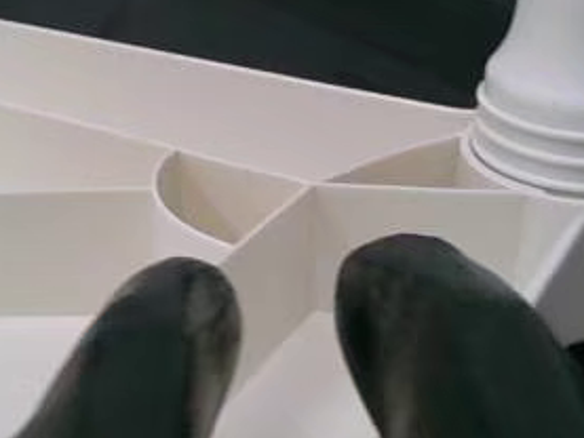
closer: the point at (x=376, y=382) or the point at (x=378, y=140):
the point at (x=376, y=382)
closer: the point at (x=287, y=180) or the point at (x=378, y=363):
the point at (x=378, y=363)
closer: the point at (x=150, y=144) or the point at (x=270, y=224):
the point at (x=270, y=224)
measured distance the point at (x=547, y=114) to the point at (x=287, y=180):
5.9 cm
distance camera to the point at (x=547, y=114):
18.3 cm
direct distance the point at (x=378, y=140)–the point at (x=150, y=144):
5.8 cm
